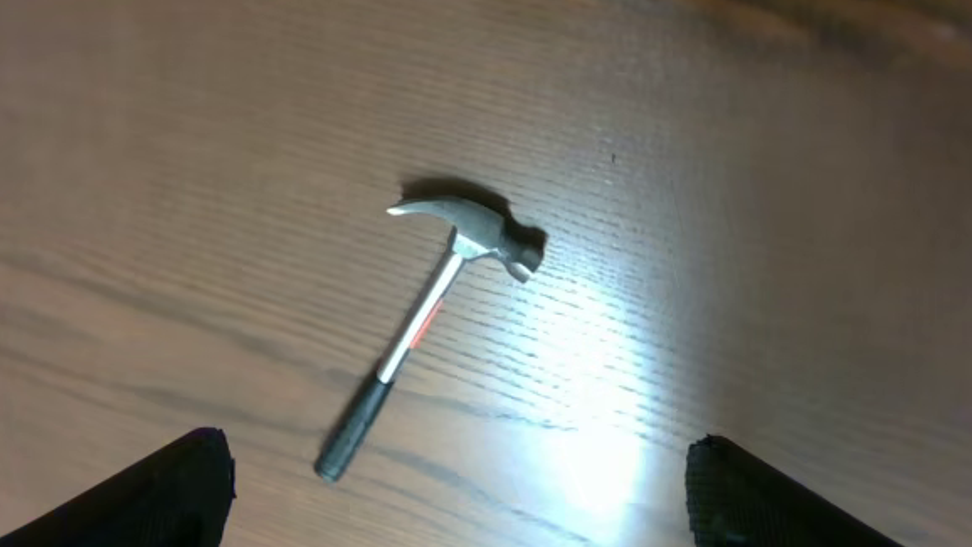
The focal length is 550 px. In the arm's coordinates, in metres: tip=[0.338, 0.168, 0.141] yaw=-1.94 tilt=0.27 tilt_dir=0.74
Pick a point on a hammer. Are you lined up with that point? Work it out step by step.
Hammer: at (485, 236)
Spot straight below the gripper: (544, 234)
Gap right in the image: about -0.023 m
Gap up in the image: about 0.001 m
Image right, in the arm's axes = (cos(yaw), sin(yaw)) = (cos(-1.94), sin(-1.94)) = (-0.361, -0.933)
Image up, in the arm's axes = (-sin(yaw), cos(yaw)) = (0.933, -0.361)
Move = gap right * image right + gap up * image up = -0.023 * (-0.361, -0.933) + 0.001 * (0.933, -0.361) = (0.009, 0.021) m
Goal = tip + move = (0.338, 0.168) + (0.009, 0.021) = (0.347, 0.189) m
Length of the move = sqrt(0.009^2 + 0.021^2) = 0.023 m
Lined up (within 0.02 m)? 0.023 >= 0.02, so no
